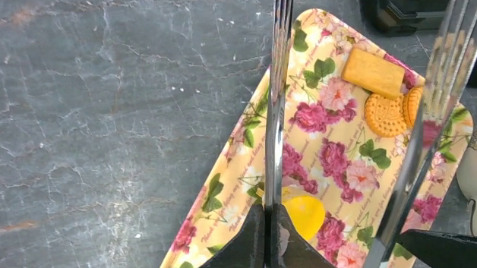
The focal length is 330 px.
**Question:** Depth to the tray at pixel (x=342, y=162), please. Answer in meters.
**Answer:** 0.315 meters

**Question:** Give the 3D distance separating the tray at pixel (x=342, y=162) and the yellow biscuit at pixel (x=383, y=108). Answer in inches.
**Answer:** 2.5 inches

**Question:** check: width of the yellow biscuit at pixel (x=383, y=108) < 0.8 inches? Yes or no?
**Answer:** no

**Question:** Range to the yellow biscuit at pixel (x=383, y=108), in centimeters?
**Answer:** 31.3 centimeters

